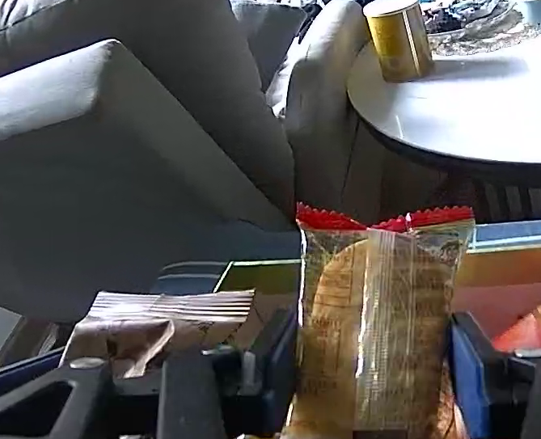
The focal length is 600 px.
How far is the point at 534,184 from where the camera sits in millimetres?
540

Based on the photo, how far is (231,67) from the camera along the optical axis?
20.90 inches

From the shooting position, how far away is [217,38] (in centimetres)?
50.9

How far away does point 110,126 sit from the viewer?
0.411m

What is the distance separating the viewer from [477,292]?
25.5 cm

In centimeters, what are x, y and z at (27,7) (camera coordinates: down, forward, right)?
(-17.7, 47.2, -21.8)

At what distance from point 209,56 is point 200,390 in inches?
17.96

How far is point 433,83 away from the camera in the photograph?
74.8 cm

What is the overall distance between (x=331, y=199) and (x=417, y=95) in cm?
17.4

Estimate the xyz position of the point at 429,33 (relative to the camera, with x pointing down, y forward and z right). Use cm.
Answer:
(-27.0, 82.1, 22.7)

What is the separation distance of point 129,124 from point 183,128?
7.5 centimetres

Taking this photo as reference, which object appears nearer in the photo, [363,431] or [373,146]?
[363,431]

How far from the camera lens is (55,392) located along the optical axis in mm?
86

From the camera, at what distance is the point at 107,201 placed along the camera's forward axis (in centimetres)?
50.1

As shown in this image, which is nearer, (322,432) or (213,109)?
(322,432)

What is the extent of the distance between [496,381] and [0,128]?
0.427m

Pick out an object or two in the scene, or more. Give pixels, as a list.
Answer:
- clear biscuit packet (378, 339)

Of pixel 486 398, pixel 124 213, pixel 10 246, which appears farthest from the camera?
pixel 10 246
